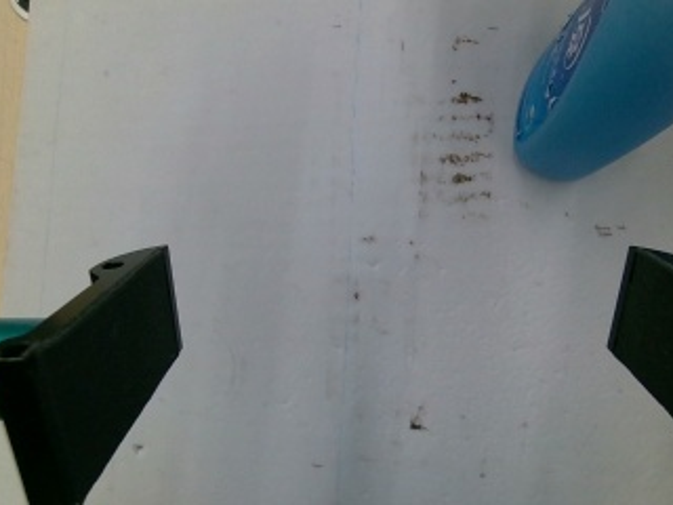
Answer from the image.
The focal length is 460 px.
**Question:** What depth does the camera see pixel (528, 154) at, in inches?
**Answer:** Looks like 9.0 in.

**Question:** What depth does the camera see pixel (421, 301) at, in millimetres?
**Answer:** It's roughly 245 mm from the lens.

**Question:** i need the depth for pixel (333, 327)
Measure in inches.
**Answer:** It's roughly 9.8 in from the lens.

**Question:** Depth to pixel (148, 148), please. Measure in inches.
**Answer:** Roughly 10.6 in from the viewpoint.

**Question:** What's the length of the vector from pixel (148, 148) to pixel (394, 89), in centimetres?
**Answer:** roughly 14.6 cm

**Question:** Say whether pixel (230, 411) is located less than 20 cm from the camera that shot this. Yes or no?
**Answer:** no

